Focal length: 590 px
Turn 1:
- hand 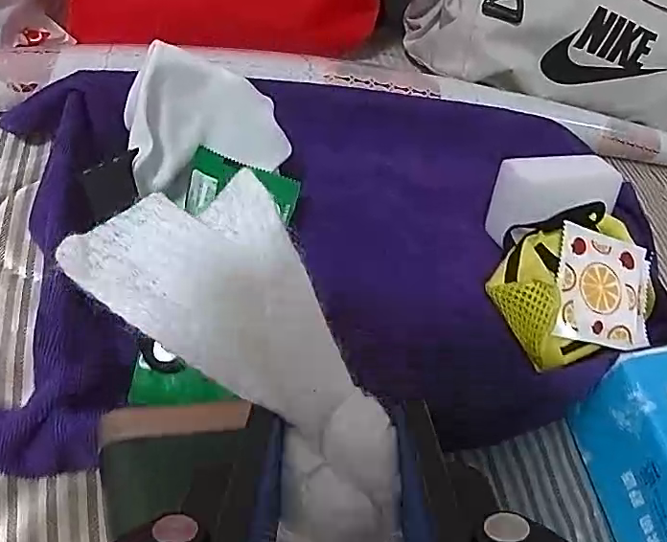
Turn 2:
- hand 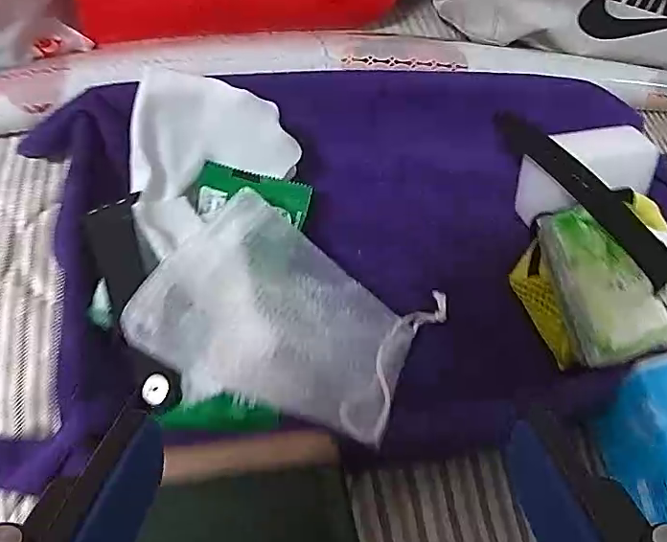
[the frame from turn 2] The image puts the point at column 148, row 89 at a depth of 236mm.
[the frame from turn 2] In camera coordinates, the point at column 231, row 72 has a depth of 316mm.
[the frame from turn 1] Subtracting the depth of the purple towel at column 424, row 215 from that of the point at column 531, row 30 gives 65mm.
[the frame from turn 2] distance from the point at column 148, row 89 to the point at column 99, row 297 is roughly 92mm
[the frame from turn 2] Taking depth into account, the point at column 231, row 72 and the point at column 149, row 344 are 175mm apart.
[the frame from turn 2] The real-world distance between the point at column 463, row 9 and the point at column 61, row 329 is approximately 347mm.
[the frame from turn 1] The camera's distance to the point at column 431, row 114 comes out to 368mm.
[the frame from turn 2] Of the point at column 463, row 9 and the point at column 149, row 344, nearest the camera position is the point at column 149, row 344.
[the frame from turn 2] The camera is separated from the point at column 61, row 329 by 224mm.
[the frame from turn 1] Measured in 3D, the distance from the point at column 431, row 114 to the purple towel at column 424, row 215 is 74mm.
